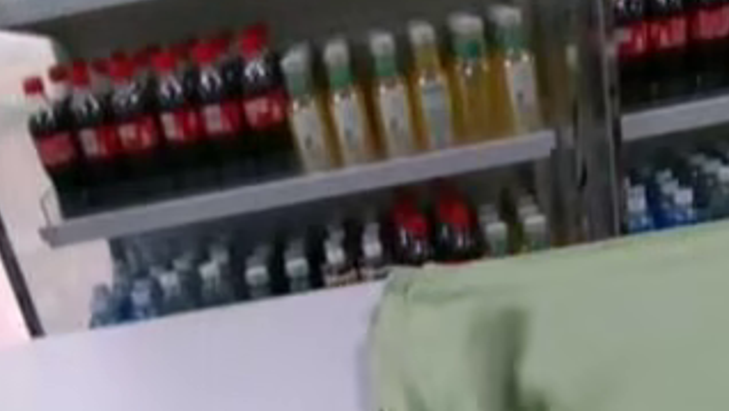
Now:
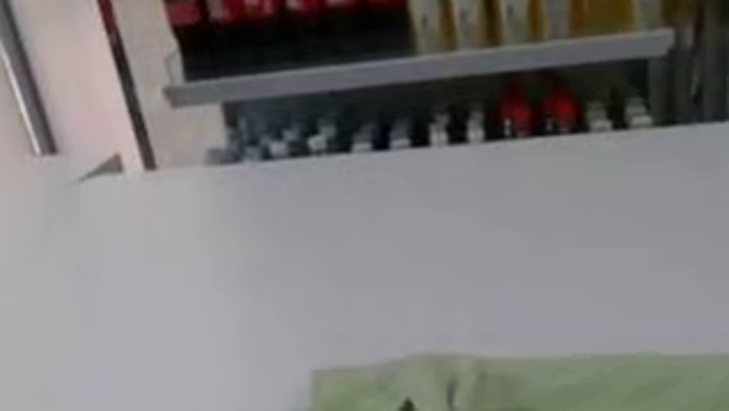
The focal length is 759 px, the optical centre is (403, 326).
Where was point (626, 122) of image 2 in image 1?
[520, 224]
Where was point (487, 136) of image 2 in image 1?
[384, 249]
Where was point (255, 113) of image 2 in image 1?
[142, 243]
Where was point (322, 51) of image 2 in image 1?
[206, 179]
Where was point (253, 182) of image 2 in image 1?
[133, 349]
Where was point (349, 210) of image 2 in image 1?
[245, 377]
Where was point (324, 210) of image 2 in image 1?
[216, 379]
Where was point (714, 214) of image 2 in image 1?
[653, 350]
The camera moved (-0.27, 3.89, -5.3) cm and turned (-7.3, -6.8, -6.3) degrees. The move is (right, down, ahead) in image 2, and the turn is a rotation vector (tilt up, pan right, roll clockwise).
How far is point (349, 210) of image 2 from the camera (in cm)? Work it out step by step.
In image 1: (245, 377)
Lens distortion: small
Without the rotation = (245, 377) rotated by (7.3, 6.8, 6.3) degrees = (338, 268)
Disparity in y = 268 - 210 = 58 px
Pixels from centre = 268 - 326 = -58 px
Depth = (focal length * move down - pixels from centre * move ahead) / disparity = (759 * 3.89 - (-58) * (-5.3)) / 58 = (2952.51 - 307.4) / 58 = 2645.11 / 58 = 45.6 cm
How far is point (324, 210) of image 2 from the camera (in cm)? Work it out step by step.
In image 1: (216, 379)
Lens distortion: small
Without the rotation = (216, 379) rotated by (7.3, 6.8, 6.3) degrees = (310, 267)
Disparity in y = 267 - 210 = 57 px
Pixels from centre = 267 - 326 = -59 px
Depth = (focal length * move down - pixels from centre * move ahead) / disparity = (759 * 3.89 - (-59) * (-5.3)) / 57 = (2952.51 - 312.7) / 57 = 2639.81 / 57 = 46.3 cm
